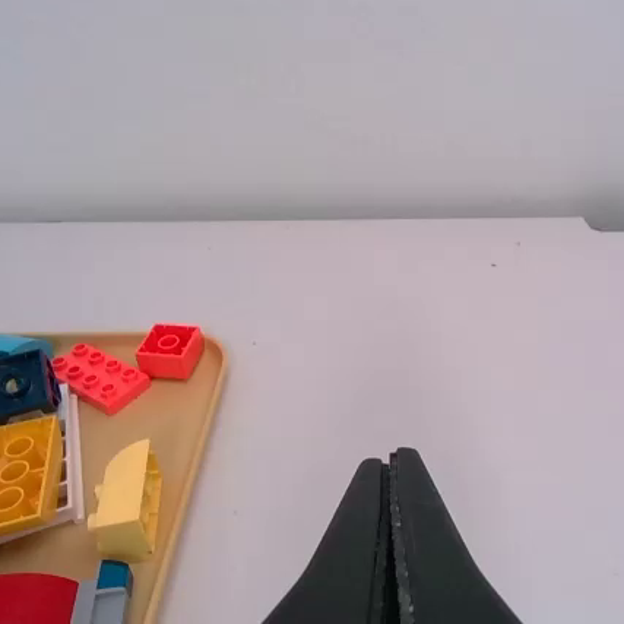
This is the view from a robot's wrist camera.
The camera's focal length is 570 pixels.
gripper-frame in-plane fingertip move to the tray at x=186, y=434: Left by 11.7 centimetres, then down by 15.5 centimetres
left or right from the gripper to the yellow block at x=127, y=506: Left
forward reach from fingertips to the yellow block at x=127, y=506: 11.8 centimetres
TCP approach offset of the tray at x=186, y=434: 18.8 centimetres
